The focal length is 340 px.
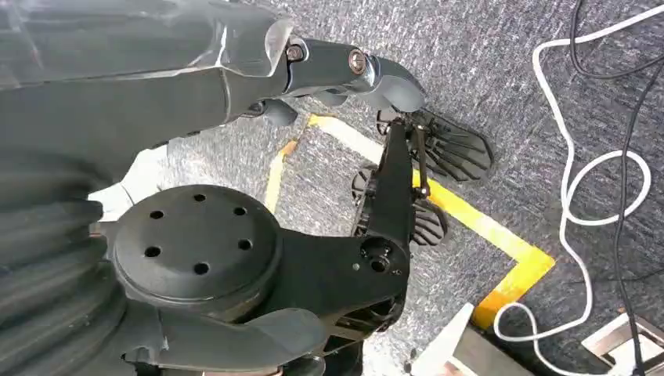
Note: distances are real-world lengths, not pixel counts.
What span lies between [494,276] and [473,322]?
0.141 metres

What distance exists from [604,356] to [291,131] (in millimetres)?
838

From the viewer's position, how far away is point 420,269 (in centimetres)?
82.5

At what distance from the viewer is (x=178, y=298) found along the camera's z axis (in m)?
0.206

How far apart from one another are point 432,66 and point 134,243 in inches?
22.91

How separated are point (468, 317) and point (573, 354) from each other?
7.85 inches

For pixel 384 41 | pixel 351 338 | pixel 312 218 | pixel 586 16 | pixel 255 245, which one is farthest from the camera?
pixel 312 218

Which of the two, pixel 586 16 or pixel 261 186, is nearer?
pixel 586 16

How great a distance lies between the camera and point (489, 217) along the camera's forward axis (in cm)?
66.4

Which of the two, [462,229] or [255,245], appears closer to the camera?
[255,245]

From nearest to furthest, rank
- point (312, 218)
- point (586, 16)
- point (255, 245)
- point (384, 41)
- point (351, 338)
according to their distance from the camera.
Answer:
point (255, 245) → point (351, 338) → point (586, 16) → point (384, 41) → point (312, 218)

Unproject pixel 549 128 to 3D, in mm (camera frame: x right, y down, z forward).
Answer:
(350, -101, 547)

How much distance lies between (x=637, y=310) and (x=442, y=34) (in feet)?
1.903

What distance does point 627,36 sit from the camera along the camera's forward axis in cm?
45.3

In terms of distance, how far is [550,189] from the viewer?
1.900 ft

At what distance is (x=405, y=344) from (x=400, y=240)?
71.8 centimetres

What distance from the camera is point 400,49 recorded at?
2.149 feet

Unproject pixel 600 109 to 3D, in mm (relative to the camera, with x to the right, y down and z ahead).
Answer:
(396, -121, 498)

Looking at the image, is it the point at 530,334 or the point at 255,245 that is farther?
the point at 530,334

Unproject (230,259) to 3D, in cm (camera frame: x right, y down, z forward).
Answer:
(-7.2, 4.8, 22.7)

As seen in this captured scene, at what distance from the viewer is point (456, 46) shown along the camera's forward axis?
591 millimetres

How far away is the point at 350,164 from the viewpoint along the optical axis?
2.768 ft

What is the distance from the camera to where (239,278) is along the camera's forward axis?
222 mm
